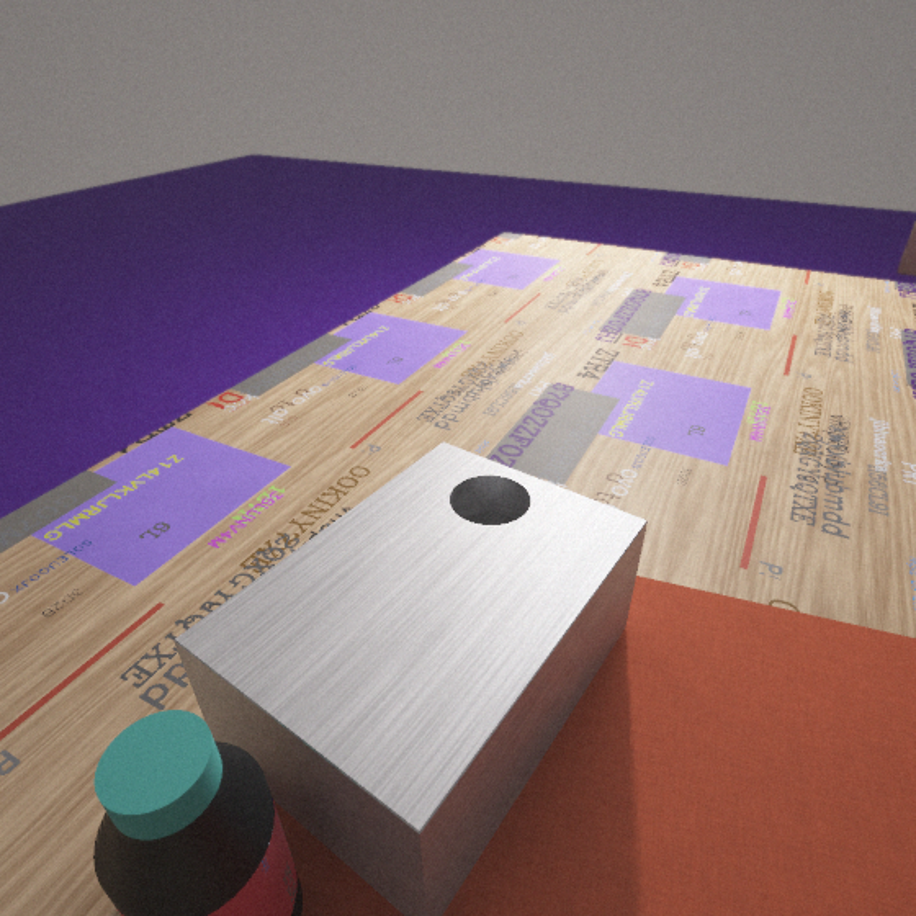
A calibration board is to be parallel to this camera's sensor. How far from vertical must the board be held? 34 deg
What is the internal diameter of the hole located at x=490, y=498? 0.04 meters
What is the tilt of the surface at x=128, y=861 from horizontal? 60 deg
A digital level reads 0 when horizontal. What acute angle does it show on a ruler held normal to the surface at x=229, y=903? 1 deg
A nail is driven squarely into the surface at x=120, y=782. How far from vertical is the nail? 0 deg
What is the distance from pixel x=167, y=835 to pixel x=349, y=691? 0.07 meters
